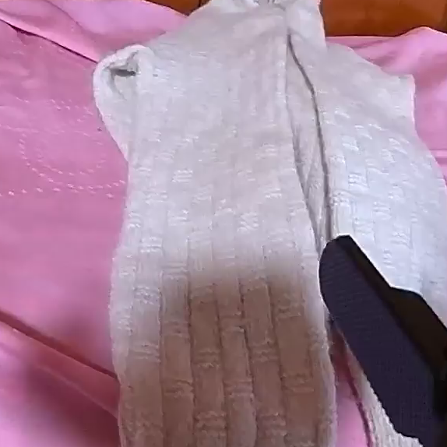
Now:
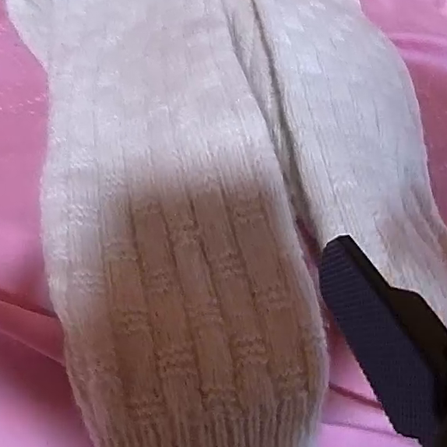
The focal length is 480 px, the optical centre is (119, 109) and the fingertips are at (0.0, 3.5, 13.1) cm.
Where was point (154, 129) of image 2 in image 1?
[218, 228]
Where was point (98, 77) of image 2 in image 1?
[173, 173]
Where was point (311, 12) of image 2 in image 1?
[368, 133]
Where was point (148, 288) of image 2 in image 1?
[195, 363]
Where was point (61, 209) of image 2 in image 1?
[129, 287]
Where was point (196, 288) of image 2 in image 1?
[236, 368]
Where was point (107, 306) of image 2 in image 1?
[160, 373]
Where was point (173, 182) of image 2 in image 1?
[229, 277]
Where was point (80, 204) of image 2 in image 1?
[146, 285]
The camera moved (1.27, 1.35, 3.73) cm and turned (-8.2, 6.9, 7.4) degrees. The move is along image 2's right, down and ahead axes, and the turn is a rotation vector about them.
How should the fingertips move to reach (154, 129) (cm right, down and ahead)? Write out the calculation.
Match in image 1: (218, 228)
Lens distortion: too large to triangulate
Depth by eye: about 23.1 cm
Right of the camera = (x - centre x) * depth / focal length = (154 - 119) * 23.1 / 480 = 1.7 cm
Down from the camera = (y - centre y) * depth / focal length = (129 - 109) * 23.1 / 480 = 1.0 cm
Offset = (right, down, depth) - fingertips = (1.7, 1.0, 23.1) - (0.0, 3.5, 13.1) = (1.7, -2.5, 10.0) cm
Between the fingers? no
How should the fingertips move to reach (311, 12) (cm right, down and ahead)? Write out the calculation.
Match in image 1: (368, 133)
Lens distortion: too large to triangulate
Depth by eye: about 28.6 cm
Right of the camera: about 12.3 cm
Down from the camera: about -6.2 cm
Offset = (right, down, depth) - fingertips = (12.3, -6.2, 28.6) - (0.0, 3.5, 13.1) = (12.3, -9.7, 15.5) cm
Between the fingers? no
